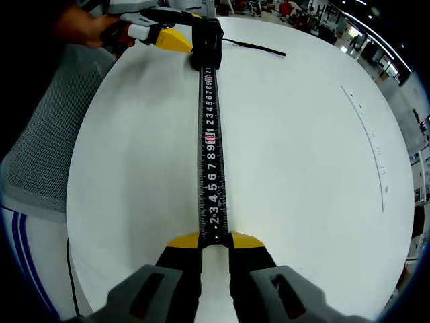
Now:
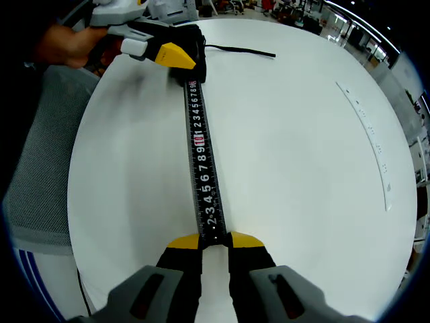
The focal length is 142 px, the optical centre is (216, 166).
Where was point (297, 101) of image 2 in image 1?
[303, 97]
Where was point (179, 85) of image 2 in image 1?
[195, 70]
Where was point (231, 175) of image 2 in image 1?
[237, 154]
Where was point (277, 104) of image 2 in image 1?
[284, 97]
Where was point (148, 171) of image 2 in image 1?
[156, 145]
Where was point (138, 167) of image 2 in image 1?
[146, 141]
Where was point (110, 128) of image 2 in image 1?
[122, 105]
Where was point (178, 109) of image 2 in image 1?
[191, 92]
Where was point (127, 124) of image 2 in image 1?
[140, 102]
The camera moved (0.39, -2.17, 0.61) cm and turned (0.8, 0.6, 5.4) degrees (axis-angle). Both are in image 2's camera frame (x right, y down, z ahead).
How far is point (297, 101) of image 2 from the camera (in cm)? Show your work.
Same point in image 1: (303, 97)
Lens distortion: too large to triangulate
Depth: about 16.9 cm
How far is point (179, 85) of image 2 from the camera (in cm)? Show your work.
Same point in image 1: (195, 70)
Lens distortion: too large to triangulate
Depth: about 18.5 cm
